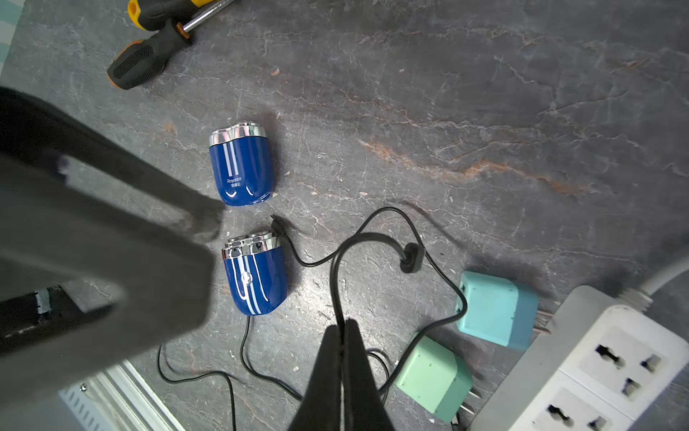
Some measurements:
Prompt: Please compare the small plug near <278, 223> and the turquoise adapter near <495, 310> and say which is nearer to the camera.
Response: It looks like the turquoise adapter is nearer.

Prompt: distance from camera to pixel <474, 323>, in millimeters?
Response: About 178 mm from the camera.

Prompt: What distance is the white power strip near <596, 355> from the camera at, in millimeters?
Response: 158 mm or so.

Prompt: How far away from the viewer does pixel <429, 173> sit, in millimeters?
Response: About 208 mm from the camera.

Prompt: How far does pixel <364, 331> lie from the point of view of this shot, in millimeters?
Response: 226 mm.

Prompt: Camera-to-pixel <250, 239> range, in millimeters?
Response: Around 219 mm.

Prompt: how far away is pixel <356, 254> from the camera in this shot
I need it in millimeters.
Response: Estimated at 226 mm.

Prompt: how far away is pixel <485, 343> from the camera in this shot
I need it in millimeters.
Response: Estimated at 201 mm.

